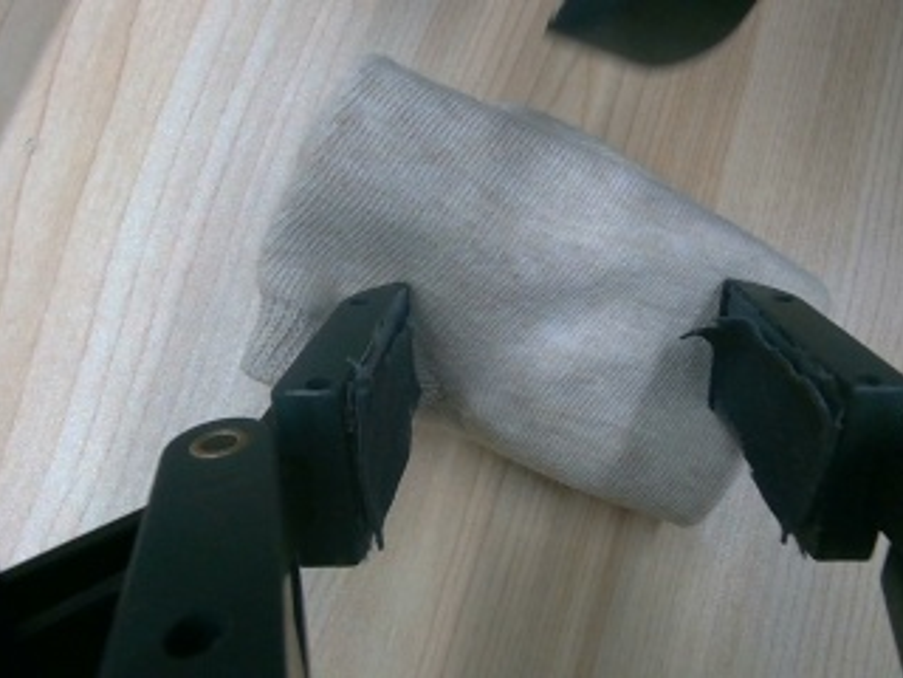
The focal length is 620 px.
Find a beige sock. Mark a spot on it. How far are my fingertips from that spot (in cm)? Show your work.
Where the fingertips would meet: pixel (549, 312), depth ≈ 10.8 cm
Beige sock: pixel (531, 283), depth ≈ 10.0 cm
Forward = object depth - fingertip depth = 10.0 - 10.8 = -0.8 cm
Right of the fingertips ≈ -0.3 cm
Down from the fingertips ≈ -0.4 cm
Straight-line distance = √(forward² + right² + down²) = √((-0.8)² + (-0.3)² + (-0.4)²) = 0.9 cm
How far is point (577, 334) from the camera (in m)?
0.101
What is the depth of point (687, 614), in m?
0.121
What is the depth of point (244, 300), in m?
0.132
